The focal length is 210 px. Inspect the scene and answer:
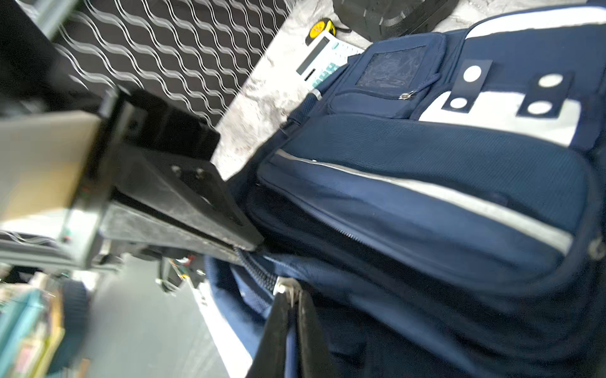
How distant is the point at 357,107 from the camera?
27.5 centimetres

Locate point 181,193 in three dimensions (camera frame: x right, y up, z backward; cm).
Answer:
(-5.9, -0.4, -11.0)

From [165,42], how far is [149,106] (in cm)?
62.0

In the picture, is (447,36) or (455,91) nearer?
(455,91)

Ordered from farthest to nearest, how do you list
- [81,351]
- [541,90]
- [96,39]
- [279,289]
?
[81,351], [96,39], [541,90], [279,289]

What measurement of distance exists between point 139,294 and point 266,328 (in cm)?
65.6

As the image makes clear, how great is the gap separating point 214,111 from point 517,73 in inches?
28.79

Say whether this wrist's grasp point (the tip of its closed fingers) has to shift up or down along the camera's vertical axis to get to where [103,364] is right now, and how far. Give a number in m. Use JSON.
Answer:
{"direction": "down", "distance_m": 0.358}

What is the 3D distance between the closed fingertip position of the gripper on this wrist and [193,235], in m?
0.06

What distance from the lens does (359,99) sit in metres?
0.28

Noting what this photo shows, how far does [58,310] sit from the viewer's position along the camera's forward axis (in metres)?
0.60

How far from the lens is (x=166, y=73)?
607 mm

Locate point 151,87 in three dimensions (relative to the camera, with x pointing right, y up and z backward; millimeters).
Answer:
(-402, 259, -595)

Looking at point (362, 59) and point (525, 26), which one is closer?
point (525, 26)

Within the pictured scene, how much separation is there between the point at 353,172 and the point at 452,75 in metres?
0.18

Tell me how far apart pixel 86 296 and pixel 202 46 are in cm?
84.8

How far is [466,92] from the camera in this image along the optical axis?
0.21 metres

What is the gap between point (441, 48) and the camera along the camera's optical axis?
0.26 meters

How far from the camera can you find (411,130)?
0.600 feet

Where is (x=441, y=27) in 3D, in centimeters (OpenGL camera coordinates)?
(25.4, 25.6, -36.6)

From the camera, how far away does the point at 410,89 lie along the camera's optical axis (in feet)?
0.84

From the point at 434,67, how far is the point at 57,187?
34.2 cm

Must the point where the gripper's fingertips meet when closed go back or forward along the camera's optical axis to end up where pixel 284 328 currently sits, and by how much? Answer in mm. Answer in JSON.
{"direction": "back", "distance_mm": 23}

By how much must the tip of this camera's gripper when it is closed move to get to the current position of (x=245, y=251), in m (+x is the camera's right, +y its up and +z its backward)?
(-0.028, 0.017, -0.020)

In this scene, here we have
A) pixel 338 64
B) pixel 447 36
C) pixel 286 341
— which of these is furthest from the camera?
pixel 338 64

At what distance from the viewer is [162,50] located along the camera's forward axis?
1.915ft
